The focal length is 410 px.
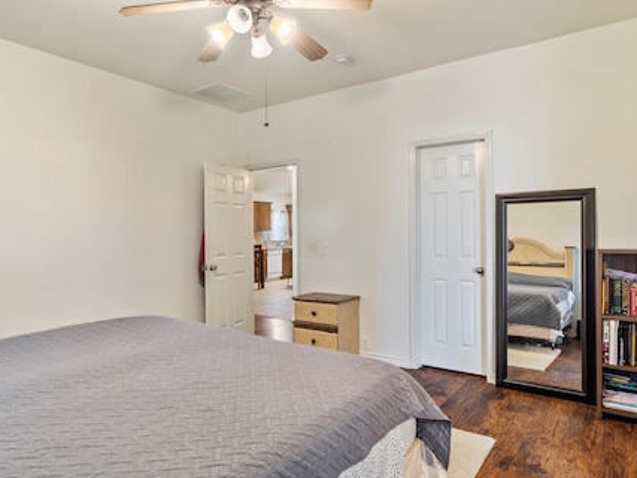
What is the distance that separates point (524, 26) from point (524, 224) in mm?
1408

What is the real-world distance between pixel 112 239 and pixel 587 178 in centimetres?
376

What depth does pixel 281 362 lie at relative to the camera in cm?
170

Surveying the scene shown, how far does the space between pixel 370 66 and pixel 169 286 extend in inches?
108

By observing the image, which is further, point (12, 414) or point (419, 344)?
point (419, 344)

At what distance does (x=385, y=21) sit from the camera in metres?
2.68

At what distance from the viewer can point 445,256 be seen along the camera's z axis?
355 cm

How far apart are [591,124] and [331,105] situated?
2219mm

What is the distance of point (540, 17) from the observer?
8.72 feet

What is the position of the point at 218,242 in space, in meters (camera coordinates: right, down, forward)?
(-1.03, 0.03, 4.18)

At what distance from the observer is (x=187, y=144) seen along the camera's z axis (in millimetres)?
4128

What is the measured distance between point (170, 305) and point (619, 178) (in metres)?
3.83

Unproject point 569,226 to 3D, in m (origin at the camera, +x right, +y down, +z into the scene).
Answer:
(1.82, -0.10, 2.97)

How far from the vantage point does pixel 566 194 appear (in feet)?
9.67

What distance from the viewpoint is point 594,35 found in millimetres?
2830

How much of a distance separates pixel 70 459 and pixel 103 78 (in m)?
3.33

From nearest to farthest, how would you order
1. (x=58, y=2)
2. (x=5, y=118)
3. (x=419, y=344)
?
(x=58, y=2), (x=5, y=118), (x=419, y=344)

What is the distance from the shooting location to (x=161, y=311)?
388 cm

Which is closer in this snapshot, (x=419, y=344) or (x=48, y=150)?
(x=48, y=150)

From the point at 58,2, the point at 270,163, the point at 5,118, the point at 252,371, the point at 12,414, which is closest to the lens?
the point at 12,414

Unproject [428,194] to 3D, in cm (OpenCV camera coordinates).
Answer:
(97, -39, 361)

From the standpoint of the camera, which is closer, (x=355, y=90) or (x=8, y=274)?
(x=8, y=274)

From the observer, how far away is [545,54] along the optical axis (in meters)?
3.01
